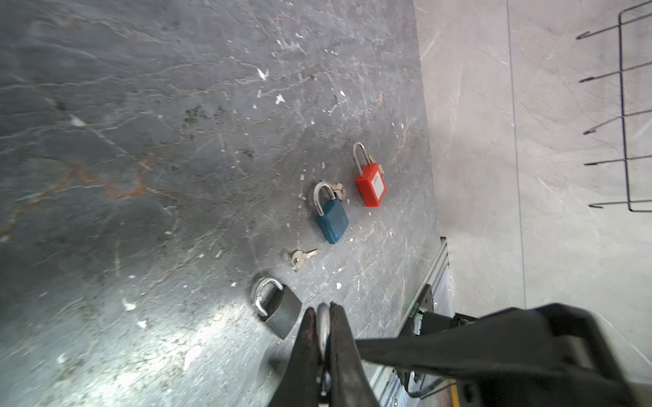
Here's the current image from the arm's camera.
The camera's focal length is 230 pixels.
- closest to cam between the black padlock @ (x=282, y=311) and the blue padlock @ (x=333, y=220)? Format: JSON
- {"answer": "black padlock"}
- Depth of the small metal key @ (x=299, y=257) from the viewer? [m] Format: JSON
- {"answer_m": 0.222}
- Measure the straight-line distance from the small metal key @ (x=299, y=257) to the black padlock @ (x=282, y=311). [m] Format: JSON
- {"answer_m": 0.048}
